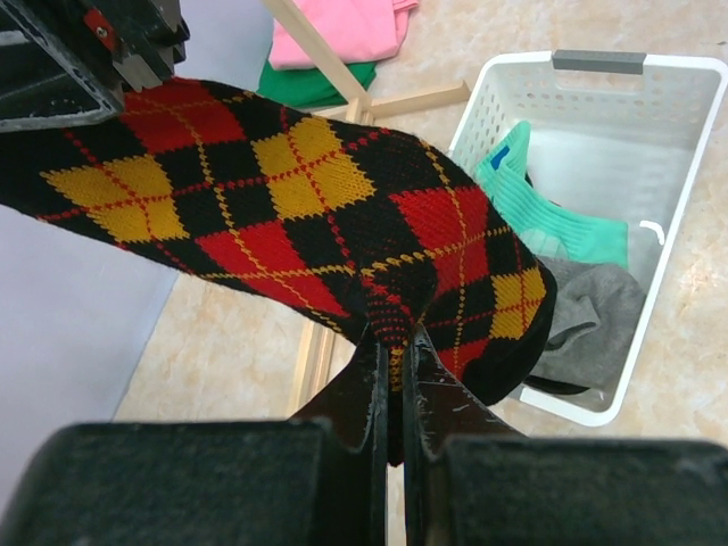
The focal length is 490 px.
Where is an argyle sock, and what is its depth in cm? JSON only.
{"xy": [283, 216], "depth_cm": 14.4}
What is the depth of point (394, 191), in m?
0.134
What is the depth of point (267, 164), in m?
0.142
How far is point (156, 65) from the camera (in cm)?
11.1
